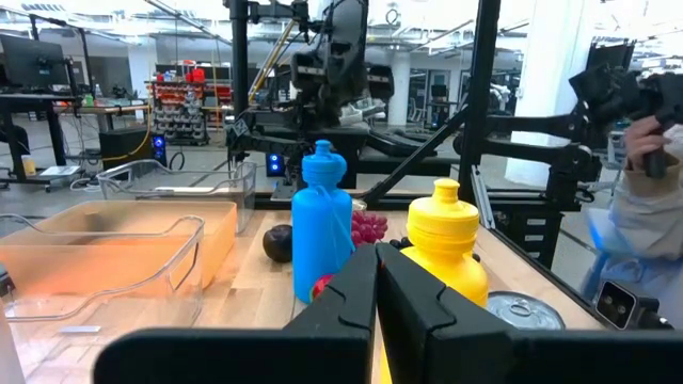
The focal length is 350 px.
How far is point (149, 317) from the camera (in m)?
0.40
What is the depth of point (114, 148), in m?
4.50
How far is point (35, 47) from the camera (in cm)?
367.9
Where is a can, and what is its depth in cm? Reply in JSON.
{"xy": [520, 309], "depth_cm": 37.8}
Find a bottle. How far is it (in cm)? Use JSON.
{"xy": [321, 203], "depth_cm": 38.4}
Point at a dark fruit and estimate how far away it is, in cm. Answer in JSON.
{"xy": [279, 236], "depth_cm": 52.3}
